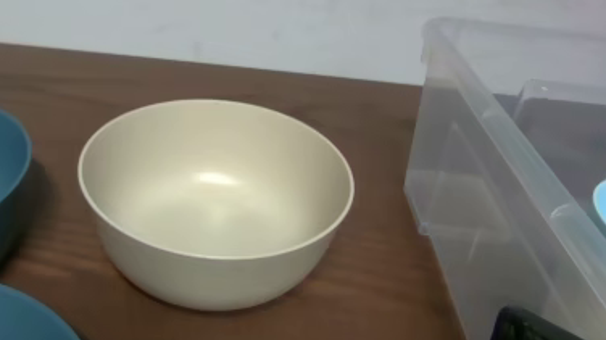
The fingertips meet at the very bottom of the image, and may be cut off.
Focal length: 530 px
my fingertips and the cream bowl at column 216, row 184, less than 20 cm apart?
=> No
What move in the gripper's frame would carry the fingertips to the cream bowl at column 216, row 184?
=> 0.9 cm left / 12.0 cm down / 26.8 cm forward
